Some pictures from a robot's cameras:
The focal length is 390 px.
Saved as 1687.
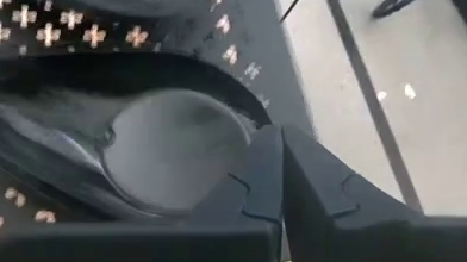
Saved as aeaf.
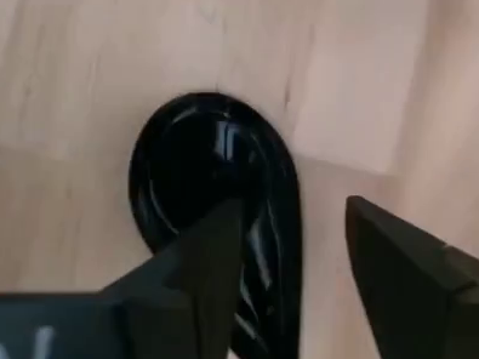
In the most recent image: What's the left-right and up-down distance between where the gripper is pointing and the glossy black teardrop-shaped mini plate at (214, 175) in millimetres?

Move 24mm left and 10mm up.

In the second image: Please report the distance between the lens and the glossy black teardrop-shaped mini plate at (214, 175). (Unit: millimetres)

That's 112mm.

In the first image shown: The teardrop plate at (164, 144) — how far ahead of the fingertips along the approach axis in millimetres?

It's 19mm.

